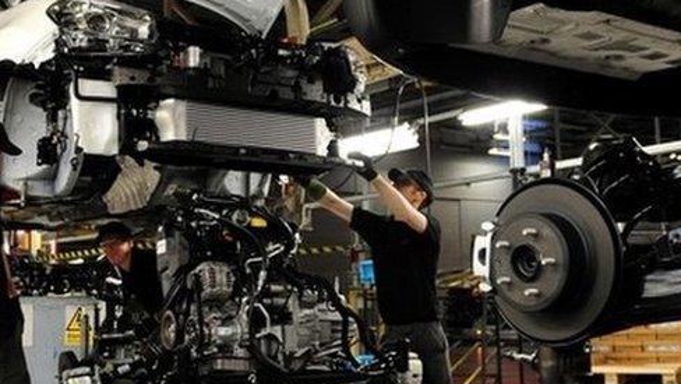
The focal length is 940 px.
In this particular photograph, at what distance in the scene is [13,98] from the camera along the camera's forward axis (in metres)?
4.47

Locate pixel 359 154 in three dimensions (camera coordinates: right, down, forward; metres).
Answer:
(0.08, -0.17, 4.35)

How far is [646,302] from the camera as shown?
2.67 meters

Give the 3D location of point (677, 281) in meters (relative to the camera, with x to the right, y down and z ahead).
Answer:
(0.88, 0.24, 2.63)

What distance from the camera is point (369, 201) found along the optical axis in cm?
1252

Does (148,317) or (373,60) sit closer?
(148,317)

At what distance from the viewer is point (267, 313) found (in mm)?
3812

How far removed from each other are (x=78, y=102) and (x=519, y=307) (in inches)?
77.4

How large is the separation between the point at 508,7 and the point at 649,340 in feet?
22.5

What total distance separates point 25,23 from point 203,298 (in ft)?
4.98

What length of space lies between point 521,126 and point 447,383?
2235 millimetres

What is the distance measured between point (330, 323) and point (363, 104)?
0.98 meters

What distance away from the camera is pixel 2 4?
16.5 feet

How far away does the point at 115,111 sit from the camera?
3771mm

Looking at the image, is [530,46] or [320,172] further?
[320,172]

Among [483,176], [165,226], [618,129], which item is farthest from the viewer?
[618,129]

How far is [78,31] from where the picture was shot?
3.75 m

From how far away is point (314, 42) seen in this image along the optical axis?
424cm

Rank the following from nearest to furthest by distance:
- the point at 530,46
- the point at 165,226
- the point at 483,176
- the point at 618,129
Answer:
the point at 530,46
the point at 165,226
the point at 483,176
the point at 618,129

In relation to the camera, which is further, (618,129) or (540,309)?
(618,129)

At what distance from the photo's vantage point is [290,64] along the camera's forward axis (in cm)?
412

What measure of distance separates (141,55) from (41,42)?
0.52m

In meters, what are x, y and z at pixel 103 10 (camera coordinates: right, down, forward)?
(-0.96, -0.74, 3.78)
